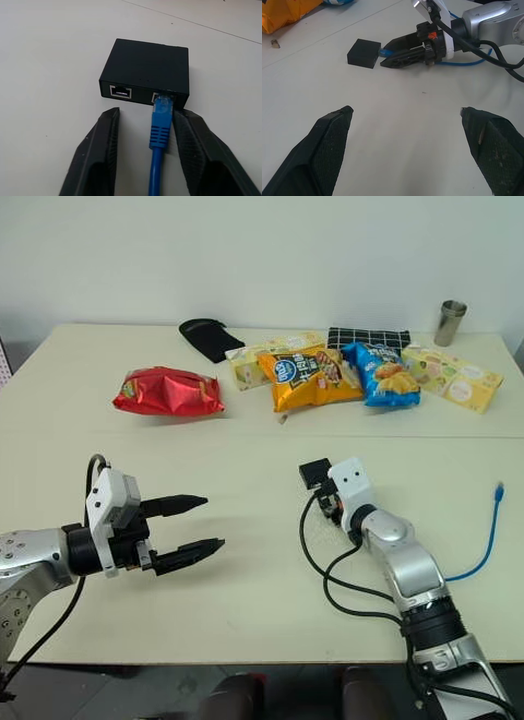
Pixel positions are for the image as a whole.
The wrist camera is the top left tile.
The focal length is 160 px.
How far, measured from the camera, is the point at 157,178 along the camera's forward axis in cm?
7.9

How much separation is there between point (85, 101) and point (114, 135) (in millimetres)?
47

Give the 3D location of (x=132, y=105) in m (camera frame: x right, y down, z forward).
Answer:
(0.002, 0.005, 0.109)

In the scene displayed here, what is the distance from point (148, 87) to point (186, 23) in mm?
121

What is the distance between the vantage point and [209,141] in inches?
2.42

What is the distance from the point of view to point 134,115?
10.5 centimetres

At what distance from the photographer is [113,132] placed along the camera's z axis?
7.3cm

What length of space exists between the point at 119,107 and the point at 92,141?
0.046 metres

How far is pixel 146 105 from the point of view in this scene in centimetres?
10.9

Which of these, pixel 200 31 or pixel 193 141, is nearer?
pixel 193 141

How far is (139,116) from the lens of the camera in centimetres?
10.5

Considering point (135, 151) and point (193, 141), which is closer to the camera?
point (193, 141)

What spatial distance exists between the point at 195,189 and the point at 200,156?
0.60 inches

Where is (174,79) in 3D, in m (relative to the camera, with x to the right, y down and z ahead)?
(0.027, -0.011, 0.095)

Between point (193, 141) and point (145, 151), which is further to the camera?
point (145, 151)

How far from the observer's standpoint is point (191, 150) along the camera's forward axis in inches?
2.59

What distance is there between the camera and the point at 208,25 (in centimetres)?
17.5
